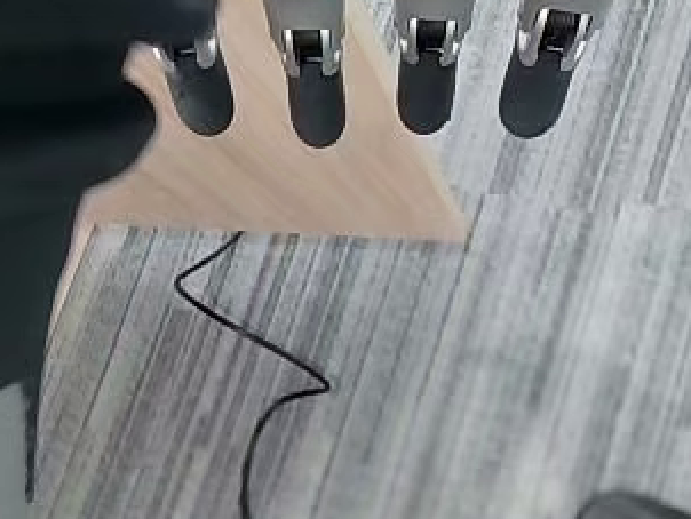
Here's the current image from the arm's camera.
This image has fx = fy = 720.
what depth is the spot at pixel (602, 442) at
Answer: about 0.608 m
How far does the spot at pixel (447, 472) lie from the point of view of this shot?
Answer: about 0.631 m
What's the 3D distance the spot at pixel (259, 380) to the spot at pixel (33, 268)?
Answer: about 0.641 m
Next: the spot at pixel (33, 268) or the spot at pixel (261, 202), which is closer to the camera?
Answer: the spot at pixel (33, 268)
Identify whichever of the spot at pixel (152, 492) and the spot at pixel (408, 92) lies farther from the camera.
Answer: the spot at pixel (152, 492)
Range to the spot at pixel (259, 380)?
Answer: about 0.698 m
